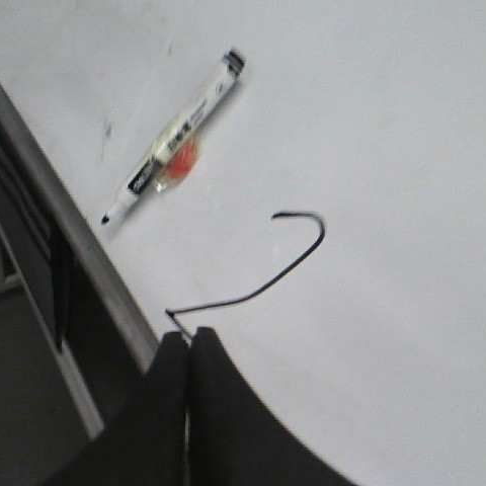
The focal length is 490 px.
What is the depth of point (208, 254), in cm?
30.8
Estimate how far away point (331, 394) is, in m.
0.248
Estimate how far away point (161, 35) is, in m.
0.380
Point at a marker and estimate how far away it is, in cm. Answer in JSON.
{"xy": [222, 80], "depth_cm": 30.9}
